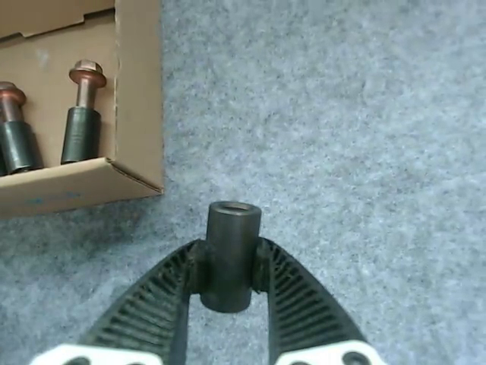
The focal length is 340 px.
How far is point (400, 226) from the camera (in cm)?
16.4
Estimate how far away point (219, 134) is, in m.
0.196
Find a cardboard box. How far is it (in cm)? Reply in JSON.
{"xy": [42, 43], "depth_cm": 24.1}
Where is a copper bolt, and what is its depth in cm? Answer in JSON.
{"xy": [86, 72], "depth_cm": 20.5}
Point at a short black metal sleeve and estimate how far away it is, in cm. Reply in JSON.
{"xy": [83, 125], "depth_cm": 19.7}
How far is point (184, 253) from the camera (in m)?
0.114
